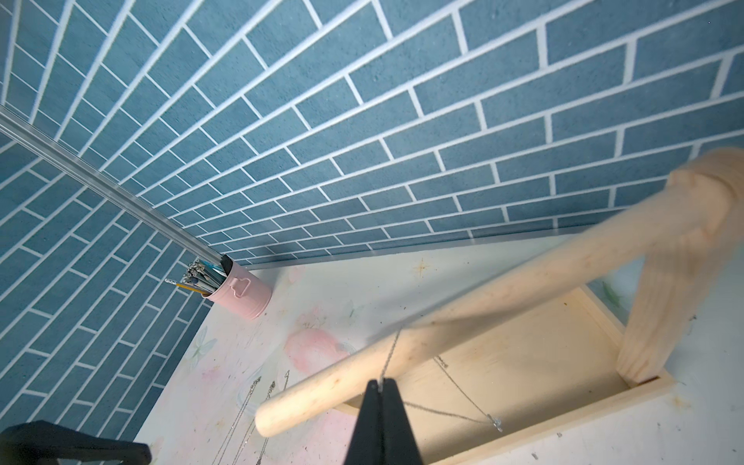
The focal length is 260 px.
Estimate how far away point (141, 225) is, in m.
0.70
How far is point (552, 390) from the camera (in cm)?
28.2
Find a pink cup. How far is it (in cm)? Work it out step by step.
Position in the image: (244, 294)
Opposite edges: (224, 282), (263, 311)
Size in pixels = √((263 - 224)² + (311 - 282)²) = 49 px
Real size ≈ 11.3 cm
Distance = focal length × real size / size in pixels = 260 × 11.3 / 49 = 60.0 cm
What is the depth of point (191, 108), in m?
0.40
